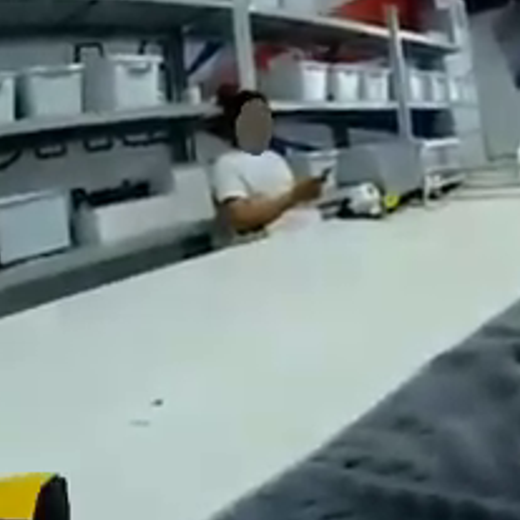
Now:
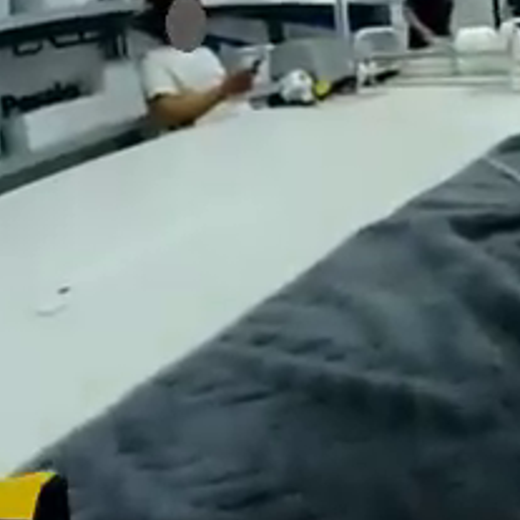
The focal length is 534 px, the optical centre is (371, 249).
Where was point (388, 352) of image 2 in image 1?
[462, 474]
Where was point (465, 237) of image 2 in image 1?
out of view
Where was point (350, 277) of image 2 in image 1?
[427, 405]
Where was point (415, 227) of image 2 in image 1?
[485, 356]
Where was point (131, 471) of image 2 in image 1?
out of view
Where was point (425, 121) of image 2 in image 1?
[491, 238]
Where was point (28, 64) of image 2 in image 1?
[99, 159]
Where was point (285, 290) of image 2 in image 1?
[369, 416]
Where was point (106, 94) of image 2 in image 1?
[176, 194]
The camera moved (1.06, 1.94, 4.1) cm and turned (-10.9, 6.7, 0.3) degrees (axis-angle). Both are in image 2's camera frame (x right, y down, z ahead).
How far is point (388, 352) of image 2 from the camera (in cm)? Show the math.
Match in image 1: (462, 474)
Lens distortion: too large to triangulate
Depth by eye: about 24.9 cm
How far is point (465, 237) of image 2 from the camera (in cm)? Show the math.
Match in image 1: out of view, so can't triangulate
Depth by eye: about 37.0 cm
